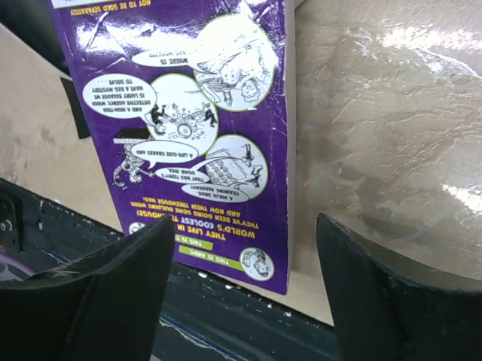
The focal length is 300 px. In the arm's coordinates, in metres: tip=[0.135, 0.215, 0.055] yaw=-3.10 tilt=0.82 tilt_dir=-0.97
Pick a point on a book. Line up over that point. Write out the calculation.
Book: pixel (196, 120)
Where the gripper would land: (260, 211)
Gap right in the image ≈ -0.031 m
Gap up in the image ≈ 0.049 m
Image right, in the arm's axes = (cos(yaw), sin(yaw)) = (cos(-3.10), sin(-3.10)) = (-0.999, -0.042)
Image up, in the arm's axes = (-sin(yaw), cos(yaw)) = (0.042, -0.999)
Move = gap right × image right + gap up × image up = -0.031 × (-0.999, -0.042) + 0.049 × (0.042, -0.999) = (0.033, -0.048) m
Target = tip + move = (0.135, 0.215) + (0.033, -0.048) = (0.168, 0.167) m
Length of the move = √(0.033² + (-0.048)²) = 0.058 m
Lined up already (within 0.02 m)? 0.058 ≥ 0.02, so no
